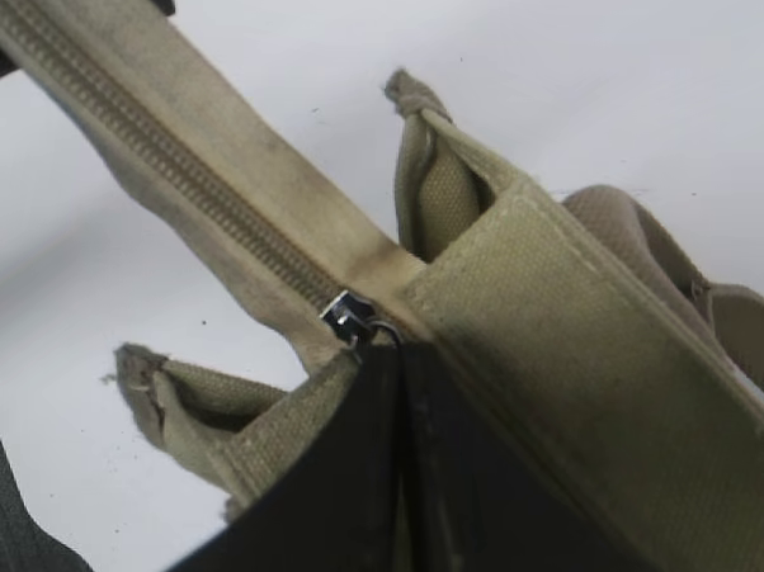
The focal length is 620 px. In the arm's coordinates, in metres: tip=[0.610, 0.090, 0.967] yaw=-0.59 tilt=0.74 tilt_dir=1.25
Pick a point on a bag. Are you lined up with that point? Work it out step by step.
Bag: pixel (641, 383)
Where the gripper would land, going straight down: (489, 425)
Gap right in the picture ≈ 0.044 m
Gap up in the picture ≈ 0.002 m
Picture right, in the arm's axes = (cos(yaw), sin(yaw)) = (cos(-0.59), sin(-0.59)) = (0.831, -0.556)
Picture up, in the arm's axes = (-sin(yaw), cos(yaw)) = (0.556, 0.831)
Move = gap right × picture right + gap up × picture up = 0.044 × (0.831, -0.556) + 0.002 × (0.556, 0.831) = (0.038, -0.023) m
Goal = tip + move = (0.610, 0.090) + (0.038, -0.023) = (0.648, 0.067) m
Distance to move = √(0.038² + (-0.023)²) = 0.044 m
Lined up (within 0.02 m)? 0.044 ≥ 0.02, so no
